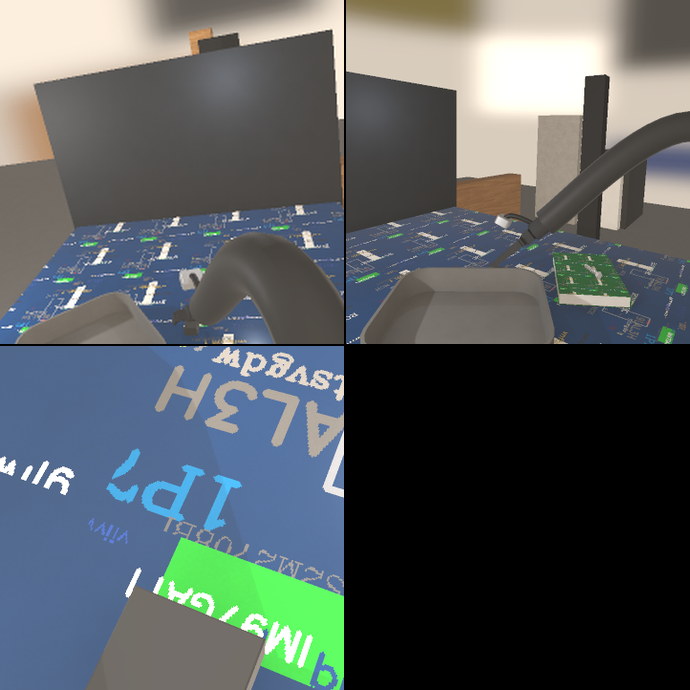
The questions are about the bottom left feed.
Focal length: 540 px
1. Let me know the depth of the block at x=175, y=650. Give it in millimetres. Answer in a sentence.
I'd estimate 115 mm.
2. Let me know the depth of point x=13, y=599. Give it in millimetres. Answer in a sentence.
I'd estimate 147 mm.
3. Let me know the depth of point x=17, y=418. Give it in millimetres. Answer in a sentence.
I'd estimate 171 mm.
